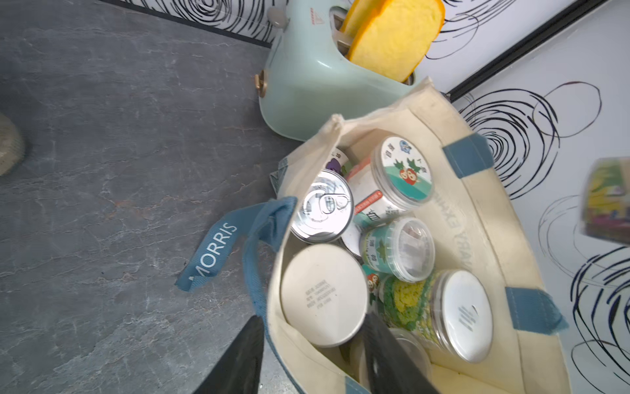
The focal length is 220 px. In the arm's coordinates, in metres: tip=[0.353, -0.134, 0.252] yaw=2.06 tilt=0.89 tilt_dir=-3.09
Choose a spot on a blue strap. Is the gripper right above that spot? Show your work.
Blue strap: at (535, 312)
Spot straight below the gripper: (229, 290)
Offset right in the image ≈ 0.254 m
Offset up in the image ≈ -0.014 m
Image right, in the arm's axes = (cos(yaw), sin(yaw)) = (cos(2.06), sin(2.06)) = (-0.470, 0.883)
Image up, in the arm's axes = (-sin(yaw), cos(yaw)) = (-0.883, -0.470)
Move = offset right × image right + offset up × image up = 0.254 × (-0.470, 0.883) + (-0.014) × (-0.883, -0.470) = (-0.107, 0.231) m
Target = tip + move = (0.353, -0.134) + (-0.107, 0.231) = (0.246, 0.097) m
Length of the move = √((-0.107)² + 0.231²) = 0.255 m
Lined up (within 0.02 m)? 0.255 ≥ 0.02, so no
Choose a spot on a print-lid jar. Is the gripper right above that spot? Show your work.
Print-lid jar: at (390, 181)
Spot straight below the gripper: (229, 290)
Offset right in the image ≈ 0.119 m
Offset up in the image ≈ 0.104 m
Image right, in the arm's axes = (cos(yaw), sin(yaw)) = (cos(2.06), sin(2.06)) = (-0.470, 0.883)
Image up, in the arm's axes = (-sin(yaw), cos(yaw)) = (-0.883, -0.470)
Move = offset right × image right + offset up × image up = 0.119 × (-0.470, 0.883) + 0.104 × (-0.883, -0.470) = (-0.148, 0.056) m
Target = tip + move = (0.353, -0.134) + (-0.148, 0.056) = (0.205, -0.078) m
Length of the move = √((-0.148)² + 0.056²) = 0.158 m
Lined up (within 0.02 m)? 0.158 ≥ 0.02, so no
